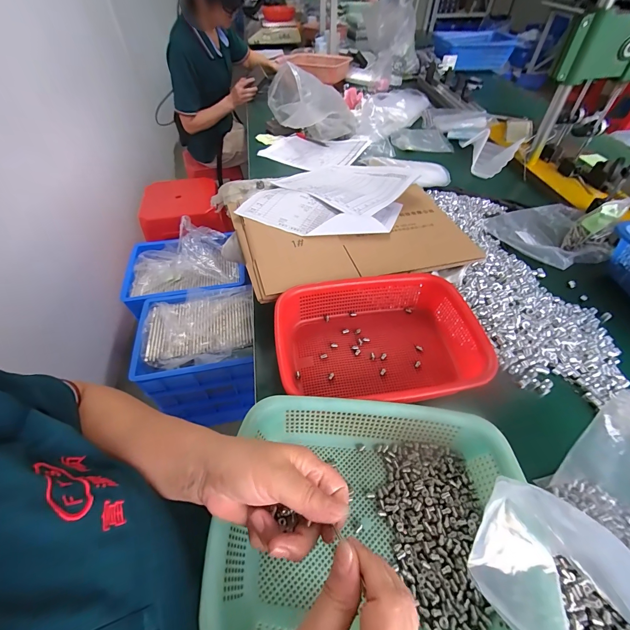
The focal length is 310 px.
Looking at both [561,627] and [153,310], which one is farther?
[153,310]

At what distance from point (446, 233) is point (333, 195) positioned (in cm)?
24.5

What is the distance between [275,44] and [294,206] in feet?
5.22

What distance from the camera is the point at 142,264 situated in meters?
1.12

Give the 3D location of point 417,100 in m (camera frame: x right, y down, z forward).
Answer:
(0.375, -0.789, 1.126)

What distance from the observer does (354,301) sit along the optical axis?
20.68 inches

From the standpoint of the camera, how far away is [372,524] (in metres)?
0.34

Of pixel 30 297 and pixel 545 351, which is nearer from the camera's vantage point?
pixel 545 351

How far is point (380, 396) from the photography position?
37.0cm

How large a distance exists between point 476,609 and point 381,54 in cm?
150.0

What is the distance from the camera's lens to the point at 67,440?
22.6 cm

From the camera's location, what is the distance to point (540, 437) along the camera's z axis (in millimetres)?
424

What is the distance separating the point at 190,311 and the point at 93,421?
0.72 metres

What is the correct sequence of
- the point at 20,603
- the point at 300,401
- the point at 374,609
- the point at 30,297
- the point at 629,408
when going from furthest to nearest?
the point at 30,297
the point at 629,408
the point at 300,401
the point at 374,609
the point at 20,603

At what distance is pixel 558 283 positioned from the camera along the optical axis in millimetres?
600

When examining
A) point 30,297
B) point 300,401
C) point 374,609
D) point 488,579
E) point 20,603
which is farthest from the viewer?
point 30,297

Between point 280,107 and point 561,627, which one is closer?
point 561,627

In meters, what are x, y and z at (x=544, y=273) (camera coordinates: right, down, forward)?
(0.450, -0.082, 0.602)

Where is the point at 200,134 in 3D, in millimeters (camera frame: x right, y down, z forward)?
(-545, -857, 1454)

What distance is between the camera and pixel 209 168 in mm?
1490

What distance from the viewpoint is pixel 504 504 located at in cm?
28.0

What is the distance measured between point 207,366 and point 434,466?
66.5cm

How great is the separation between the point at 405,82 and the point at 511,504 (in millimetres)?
1562
